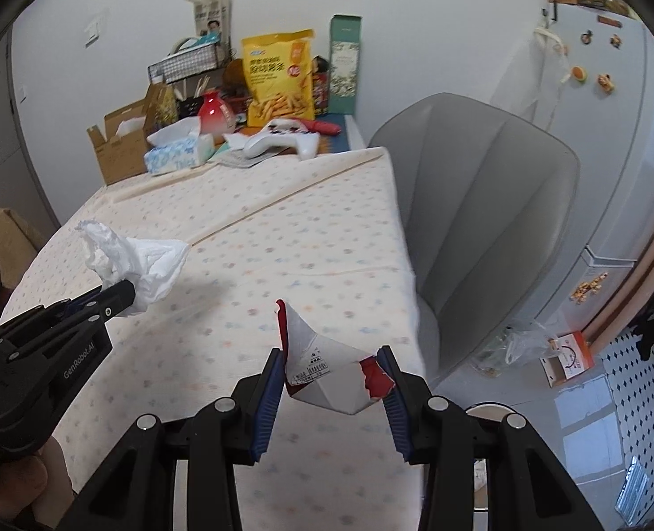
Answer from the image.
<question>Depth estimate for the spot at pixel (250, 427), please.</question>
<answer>67 millimetres</answer>
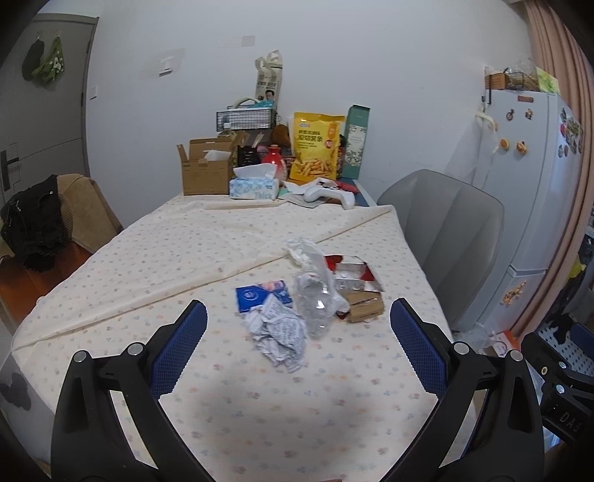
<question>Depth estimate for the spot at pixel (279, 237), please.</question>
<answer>489 millimetres</answer>
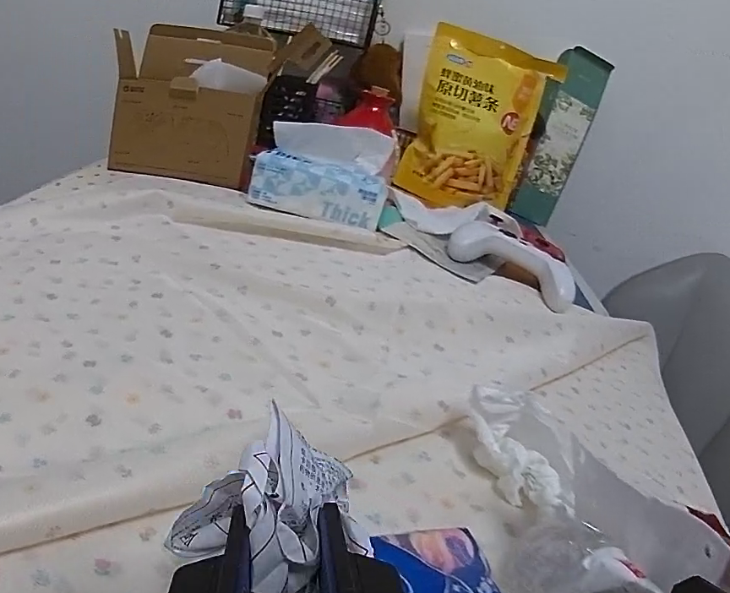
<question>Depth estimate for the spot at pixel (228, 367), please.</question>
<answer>296 millimetres</answer>
